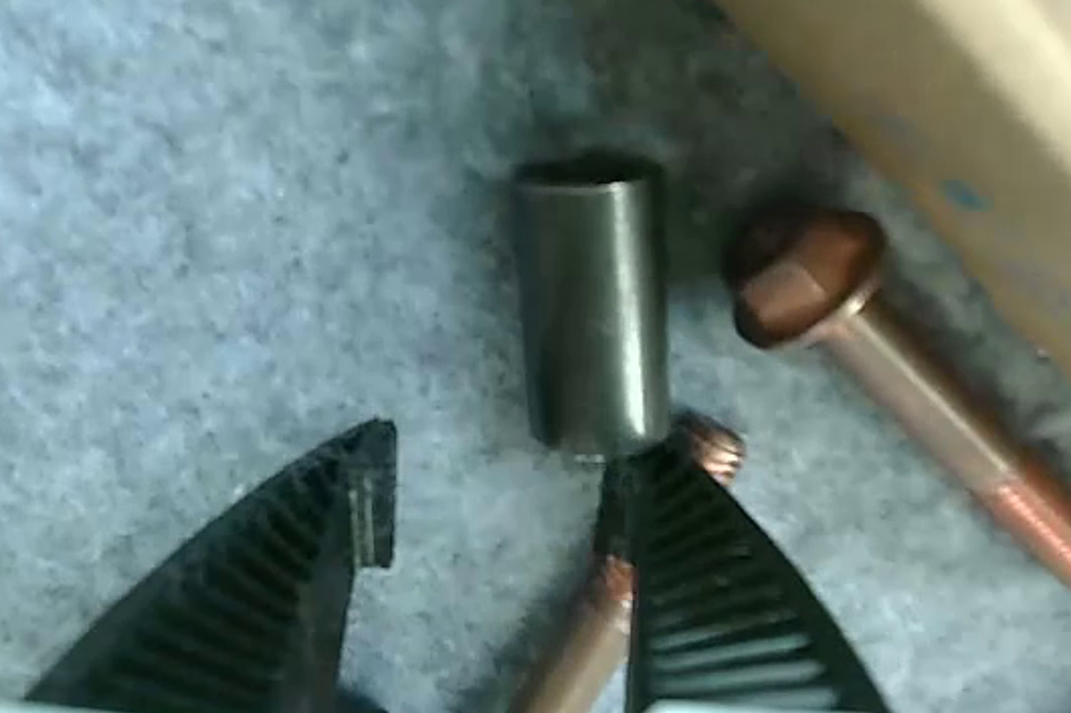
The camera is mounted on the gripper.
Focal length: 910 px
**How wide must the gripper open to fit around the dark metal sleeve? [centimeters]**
1.7 cm.

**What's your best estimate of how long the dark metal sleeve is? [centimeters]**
3.8 cm.

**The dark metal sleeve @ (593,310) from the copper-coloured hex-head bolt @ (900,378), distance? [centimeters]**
4.1 cm.

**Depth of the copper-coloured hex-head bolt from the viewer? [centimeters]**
11.5 cm.

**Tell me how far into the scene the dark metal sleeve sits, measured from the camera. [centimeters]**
10.6 cm.

